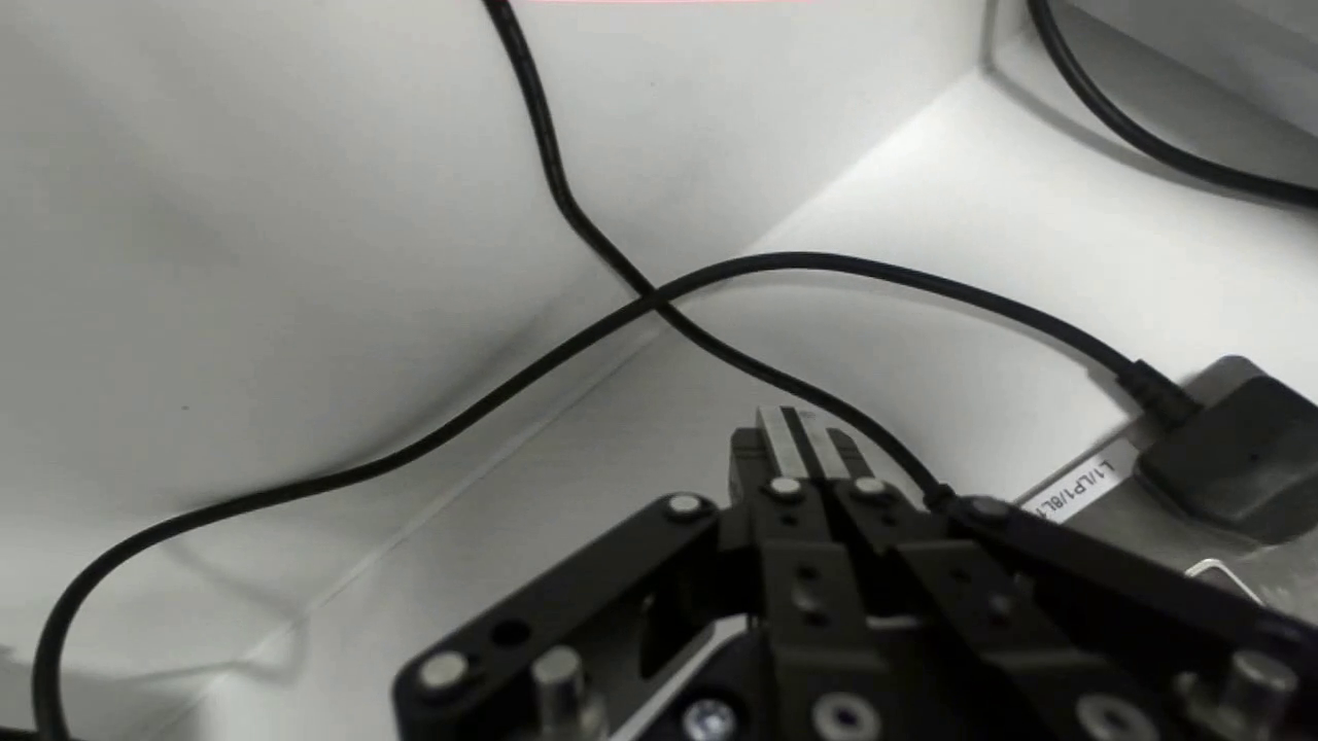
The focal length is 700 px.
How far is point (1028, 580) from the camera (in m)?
0.110
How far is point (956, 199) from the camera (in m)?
0.313
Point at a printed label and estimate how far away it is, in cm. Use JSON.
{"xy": [1077, 492], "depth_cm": 25.7}
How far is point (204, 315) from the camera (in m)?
0.238
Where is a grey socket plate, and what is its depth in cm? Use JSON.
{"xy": [1134, 521], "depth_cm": 24.7}
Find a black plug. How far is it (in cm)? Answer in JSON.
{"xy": [1236, 452], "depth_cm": 22.1}
